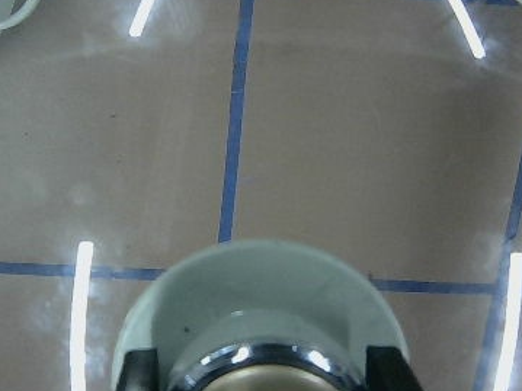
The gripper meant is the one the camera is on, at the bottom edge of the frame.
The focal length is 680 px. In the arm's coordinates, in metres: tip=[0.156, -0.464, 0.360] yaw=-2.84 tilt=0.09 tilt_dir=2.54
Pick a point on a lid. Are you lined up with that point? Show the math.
Lid: pixel (316, 66)
Spot straight below the gripper: (260, 385)
Error right in the picture ~ 0.087 m
Error up in the picture ~ 0.048 m
Picture right, in the arm's axes = (cos(yaw), sin(yaw)) = (cos(-2.84), sin(-2.84)) = (-0.955, -0.297)
Picture up, in the arm's axes = (-sin(yaw), cos(yaw)) = (0.297, -0.955)
Move = error right * picture right + error up * picture up = 0.087 * (-0.955, -0.297) + 0.048 * (0.297, -0.955) = (-0.069, -0.072) m
Target = tip + move = (0.156, -0.464) + (-0.069, -0.072) = (0.087, -0.536) m
Length of the move = sqrt((-0.069)**2 + (-0.072)**2) = 0.100 m
Lined up (within 0.02 m)? 0.100 >= 0.02, so no
